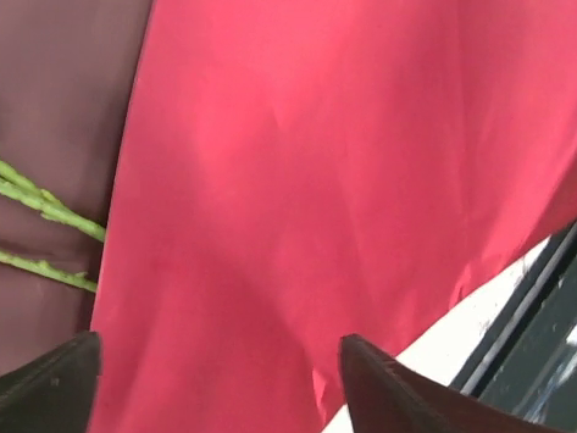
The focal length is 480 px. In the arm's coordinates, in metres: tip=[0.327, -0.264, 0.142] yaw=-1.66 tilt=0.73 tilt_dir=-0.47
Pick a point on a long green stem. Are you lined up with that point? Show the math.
Long green stem: pixel (38, 266)
Spot straight below the gripper: (160, 279)
Error right in the image ≈ -0.059 m
Error up in the image ≈ 0.010 m
Image right, in the arm's axes = (cos(yaw), sin(yaw)) = (cos(-1.66), sin(-1.66)) = (-0.089, -0.996)
Image up, in the arm's axes = (-sin(yaw), cos(yaw)) = (0.996, -0.089)
Move = error right × image right + error up × image up = -0.059 × (-0.089, -0.996) + 0.010 × (0.996, -0.089) = (0.015, 0.058) m
New position = tip + move = (0.327, -0.264) + (0.015, 0.058) = (0.342, -0.206) m
Distance to move = √(0.015² + 0.058²) = 0.060 m
Lined up (within 0.02 m)? 0.060 ≥ 0.02, so no
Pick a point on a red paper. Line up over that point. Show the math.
Red paper: pixel (345, 153)
Spot straight below the gripper: (160, 279)
Error right in the image ≈ 0.112 m
Error up in the image ≈ 0.067 m
Image right, in the arm's axes = (cos(yaw), sin(yaw)) = (cos(-1.66), sin(-1.66)) = (-0.089, -0.996)
Image up, in the arm's axes = (-sin(yaw), cos(yaw)) = (0.996, -0.089)
Move = error right × image right + error up × image up = 0.112 × (-0.089, -0.996) + 0.067 × (0.996, -0.089) = (0.057, -0.118) m
New position = tip + move = (0.327, -0.264) + (0.057, -0.118) = (0.384, -0.382) m
Distance to move = √(0.057² + (-0.118)²) = 0.131 m
Lined up to begin with (within 0.02 m)? 0.131 ≥ 0.02, so no
